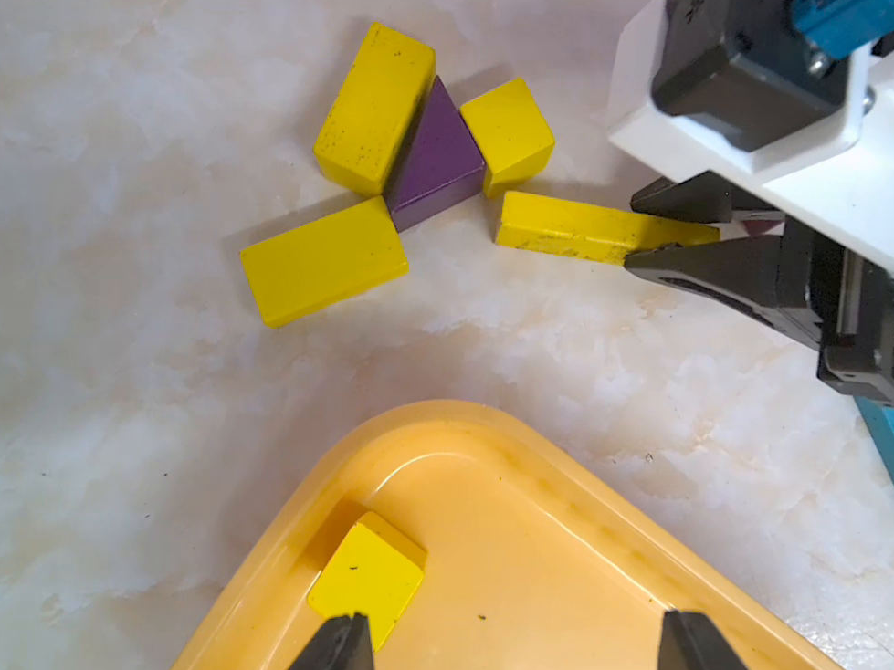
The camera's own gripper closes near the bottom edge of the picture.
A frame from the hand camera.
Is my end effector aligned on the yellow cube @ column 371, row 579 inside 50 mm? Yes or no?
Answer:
no
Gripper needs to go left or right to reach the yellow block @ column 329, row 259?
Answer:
left
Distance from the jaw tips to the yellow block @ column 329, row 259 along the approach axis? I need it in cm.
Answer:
16 cm
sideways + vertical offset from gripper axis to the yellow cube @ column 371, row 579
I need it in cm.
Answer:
5 cm to the left and 8 cm down
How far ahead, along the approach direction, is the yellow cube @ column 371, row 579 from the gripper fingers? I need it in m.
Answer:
0.09 m
